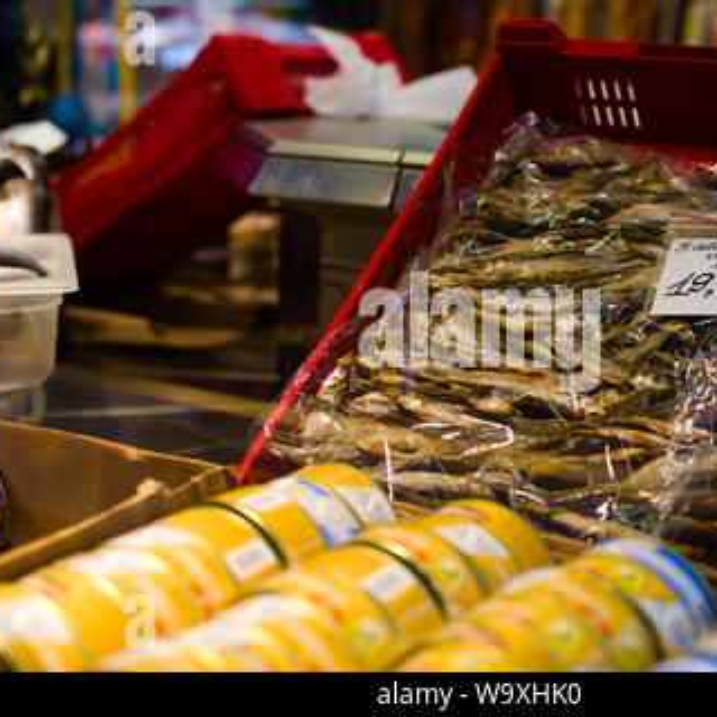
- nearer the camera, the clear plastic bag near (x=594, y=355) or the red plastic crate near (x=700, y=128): the clear plastic bag
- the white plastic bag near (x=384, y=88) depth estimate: 6.7 feet
